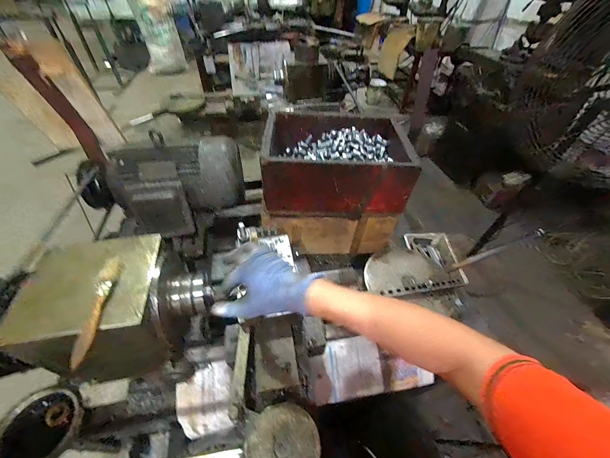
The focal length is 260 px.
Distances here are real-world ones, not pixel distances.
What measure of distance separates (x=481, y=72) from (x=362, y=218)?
194.5 cm

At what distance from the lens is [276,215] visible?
2.161 ft

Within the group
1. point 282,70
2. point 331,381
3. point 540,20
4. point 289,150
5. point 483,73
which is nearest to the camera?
point 331,381

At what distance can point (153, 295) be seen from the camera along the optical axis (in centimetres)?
37.6

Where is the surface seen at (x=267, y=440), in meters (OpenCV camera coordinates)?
(-0.053, 0.294, 0.364)

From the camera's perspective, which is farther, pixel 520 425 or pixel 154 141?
pixel 154 141

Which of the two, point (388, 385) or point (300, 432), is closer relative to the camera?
point (300, 432)

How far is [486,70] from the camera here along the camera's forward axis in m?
1.82

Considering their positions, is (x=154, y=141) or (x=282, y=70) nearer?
(x=154, y=141)

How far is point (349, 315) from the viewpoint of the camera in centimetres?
32.9

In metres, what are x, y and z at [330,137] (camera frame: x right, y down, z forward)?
(0.070, -0.250, 0.714)

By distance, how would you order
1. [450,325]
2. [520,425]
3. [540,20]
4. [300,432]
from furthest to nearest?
[540,20]
[300,432]
[450,325]
[520,425]

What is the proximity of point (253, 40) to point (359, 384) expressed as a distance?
280.2 cm

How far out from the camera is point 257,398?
416mm

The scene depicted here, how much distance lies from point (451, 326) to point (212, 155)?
603mm

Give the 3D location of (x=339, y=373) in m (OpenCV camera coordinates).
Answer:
(0.074, 0.309, 0.562)

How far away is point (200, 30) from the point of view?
7.320ft

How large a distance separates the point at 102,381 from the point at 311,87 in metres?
1.25

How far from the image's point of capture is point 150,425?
53.7 centimetres

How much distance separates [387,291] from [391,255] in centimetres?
10.8

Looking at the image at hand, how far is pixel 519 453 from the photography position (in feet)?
0.74

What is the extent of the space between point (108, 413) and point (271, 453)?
1.256 feet

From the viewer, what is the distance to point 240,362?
1.381 feet
